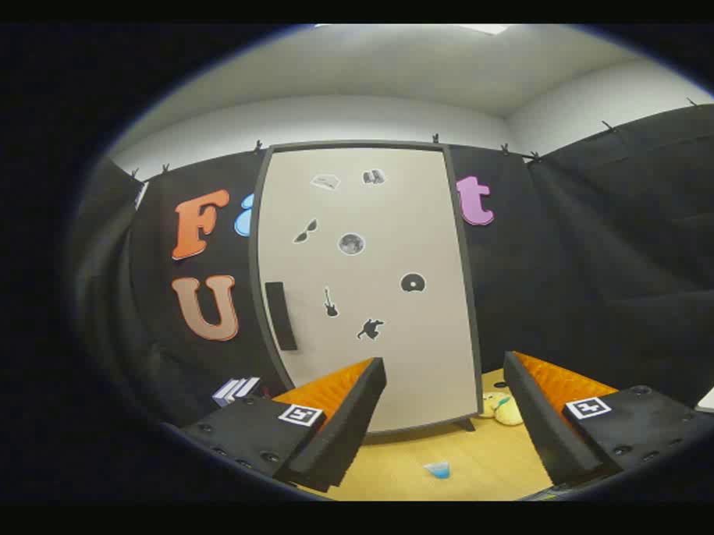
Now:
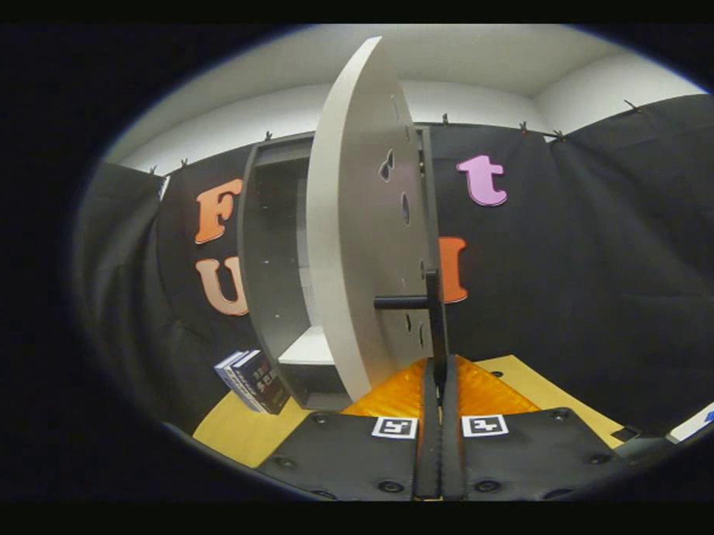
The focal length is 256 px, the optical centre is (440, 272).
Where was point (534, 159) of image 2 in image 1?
[514, 180]
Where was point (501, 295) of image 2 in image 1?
[494, 309]
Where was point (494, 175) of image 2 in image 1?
[481, 196]
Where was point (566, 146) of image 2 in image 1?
[542, 166]
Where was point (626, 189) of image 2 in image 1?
[602, 204]
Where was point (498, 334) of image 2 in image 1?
[493, 347]
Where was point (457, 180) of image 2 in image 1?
hidden
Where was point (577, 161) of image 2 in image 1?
[553, 180]
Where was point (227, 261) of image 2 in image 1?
[209, 280]
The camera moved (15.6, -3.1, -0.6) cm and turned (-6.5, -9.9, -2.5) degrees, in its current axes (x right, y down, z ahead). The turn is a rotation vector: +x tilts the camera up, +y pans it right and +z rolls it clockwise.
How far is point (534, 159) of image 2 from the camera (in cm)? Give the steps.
In image 1: (514, 180)
Lens distortion: too large to triangulate
Depth by eye ~ 105.0 cm
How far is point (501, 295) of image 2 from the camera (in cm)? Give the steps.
In image 1: (494, 309)
Lens distortion: small
Corrected for the turn = (494, 309) rotated by (6.5, 9.9, 2.5) degrees = (540, 284)
Shift in x = 540 - 501 = 39 px
Pixels from centre = 540 - 440 = 100 px
Depth = (focal length * move right - pixels from centre * move ahead) / shift = (256 * 15.6 - 100 * (-0.6)) / 39 = (3993.6 - (-60)) / 39 = 4053.6 / 39 = 103.9 cm
